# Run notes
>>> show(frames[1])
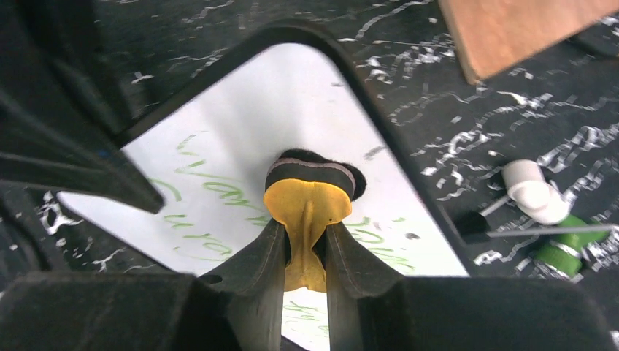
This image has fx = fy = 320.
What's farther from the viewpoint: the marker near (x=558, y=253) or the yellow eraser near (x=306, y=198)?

The marker

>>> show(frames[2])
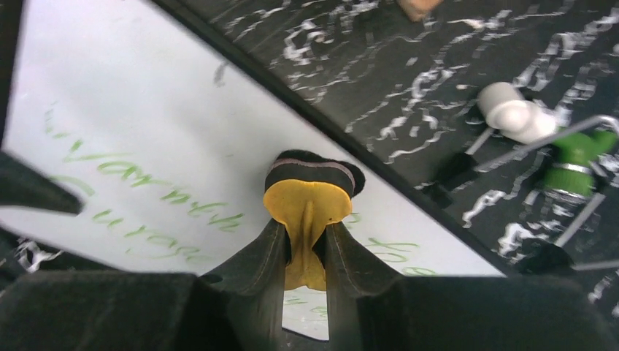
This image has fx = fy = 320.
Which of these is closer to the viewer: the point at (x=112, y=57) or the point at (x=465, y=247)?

The point at (x=112, y=57)

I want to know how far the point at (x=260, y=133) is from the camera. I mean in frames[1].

About 4.9 inches

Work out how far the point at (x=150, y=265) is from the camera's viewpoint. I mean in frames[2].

About 8.7 inches

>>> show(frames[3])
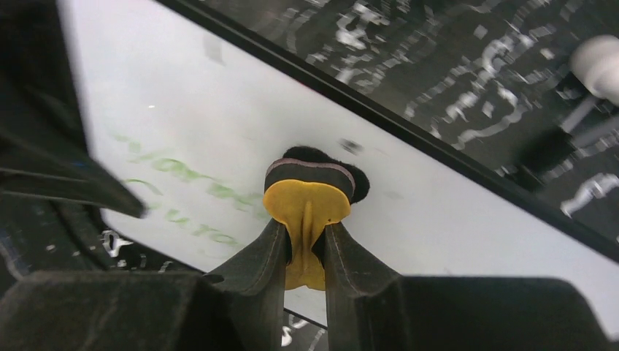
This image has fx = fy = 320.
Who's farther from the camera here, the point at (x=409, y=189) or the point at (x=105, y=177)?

The point at (x=105, y=177)

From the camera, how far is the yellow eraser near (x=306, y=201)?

About 4.8 inches

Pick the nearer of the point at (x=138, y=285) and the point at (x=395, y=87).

The point at (x=138, y=285)

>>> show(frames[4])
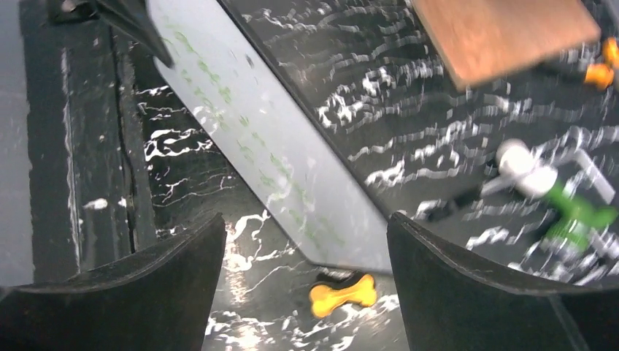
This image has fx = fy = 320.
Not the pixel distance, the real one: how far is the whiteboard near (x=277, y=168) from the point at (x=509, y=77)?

About 14.8 inches

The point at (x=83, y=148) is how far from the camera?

About 16.6 inches

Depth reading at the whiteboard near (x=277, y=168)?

About 10.9 inches

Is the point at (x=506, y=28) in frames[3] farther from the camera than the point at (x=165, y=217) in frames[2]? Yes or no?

Yes

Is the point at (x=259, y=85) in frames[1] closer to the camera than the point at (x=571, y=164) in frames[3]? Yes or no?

Yes

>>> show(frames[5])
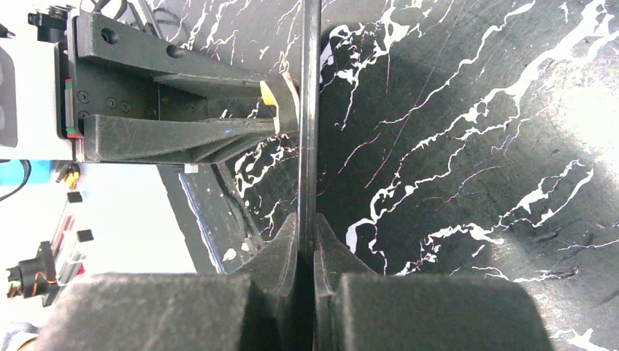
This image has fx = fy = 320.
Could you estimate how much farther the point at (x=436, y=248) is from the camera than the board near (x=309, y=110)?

About 5.5 inches

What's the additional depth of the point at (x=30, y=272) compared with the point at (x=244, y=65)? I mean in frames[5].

About 19.8 inches

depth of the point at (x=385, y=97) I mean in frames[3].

About 11.4 inches

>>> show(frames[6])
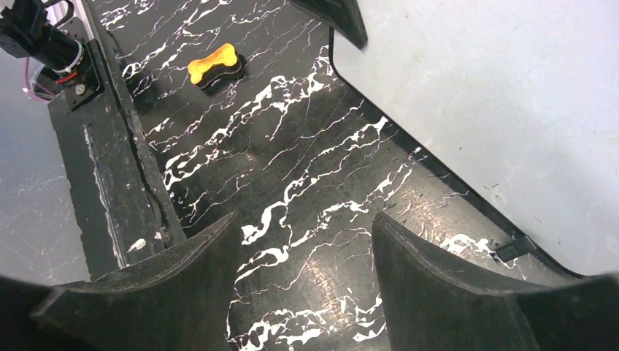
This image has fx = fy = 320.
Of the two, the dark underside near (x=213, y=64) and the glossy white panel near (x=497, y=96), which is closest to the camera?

The glossy white panel

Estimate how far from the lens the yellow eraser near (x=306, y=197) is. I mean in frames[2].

About 4.7 inches

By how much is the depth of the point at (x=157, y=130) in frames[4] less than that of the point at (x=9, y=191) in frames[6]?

3.8 inches

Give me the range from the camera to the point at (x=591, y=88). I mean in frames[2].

About 13.5 inches

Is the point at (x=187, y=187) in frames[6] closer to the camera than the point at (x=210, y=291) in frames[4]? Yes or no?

No

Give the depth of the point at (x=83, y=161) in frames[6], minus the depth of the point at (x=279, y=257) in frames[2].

15.6 inches

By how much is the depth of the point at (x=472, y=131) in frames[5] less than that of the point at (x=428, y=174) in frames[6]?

4.6 inches

